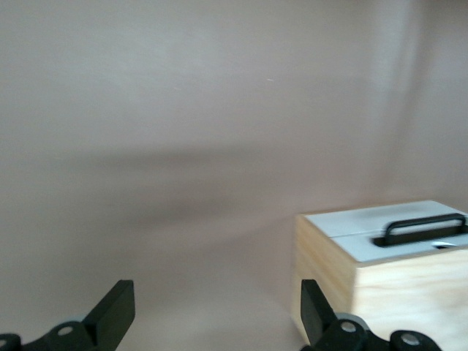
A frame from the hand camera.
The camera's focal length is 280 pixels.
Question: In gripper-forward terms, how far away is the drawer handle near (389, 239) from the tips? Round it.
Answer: 28 cm.

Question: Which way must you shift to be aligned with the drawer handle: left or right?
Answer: Right.

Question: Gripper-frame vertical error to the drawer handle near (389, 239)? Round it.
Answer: 6 cm down.

